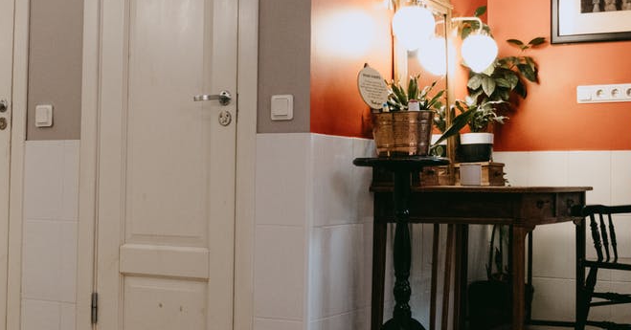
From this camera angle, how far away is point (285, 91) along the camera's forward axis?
3021 millimetres

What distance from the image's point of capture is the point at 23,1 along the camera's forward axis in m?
3.70

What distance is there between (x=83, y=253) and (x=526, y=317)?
2.15m

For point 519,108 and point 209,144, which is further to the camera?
point 519,108

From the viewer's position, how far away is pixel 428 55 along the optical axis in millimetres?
3993

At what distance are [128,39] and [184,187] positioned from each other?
65 centimetres

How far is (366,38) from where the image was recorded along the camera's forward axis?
3411mm

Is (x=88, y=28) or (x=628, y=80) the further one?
(x=628, y=80)

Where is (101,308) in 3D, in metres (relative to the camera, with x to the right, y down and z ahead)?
(-0.84, 0.57, 3.41)

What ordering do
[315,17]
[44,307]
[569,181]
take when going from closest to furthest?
[315,17]
[44,307]
[569,181]

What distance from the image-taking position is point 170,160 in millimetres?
3266

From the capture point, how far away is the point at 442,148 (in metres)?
3.87

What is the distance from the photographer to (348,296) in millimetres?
3192

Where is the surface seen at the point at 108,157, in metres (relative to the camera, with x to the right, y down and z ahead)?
(-0.82, -0.03, 3.41)

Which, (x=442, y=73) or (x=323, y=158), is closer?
(x=323, y=158)

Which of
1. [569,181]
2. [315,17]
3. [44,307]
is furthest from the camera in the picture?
[569,181]

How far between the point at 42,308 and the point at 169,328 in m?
0.65

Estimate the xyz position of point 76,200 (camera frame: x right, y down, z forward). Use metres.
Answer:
(-0.97, 0.14, 3.49)

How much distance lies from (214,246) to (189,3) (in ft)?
3.08

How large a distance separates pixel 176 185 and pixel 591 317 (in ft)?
7.39

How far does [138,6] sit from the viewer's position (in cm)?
337

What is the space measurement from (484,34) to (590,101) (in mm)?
669

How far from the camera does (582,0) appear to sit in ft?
14.0
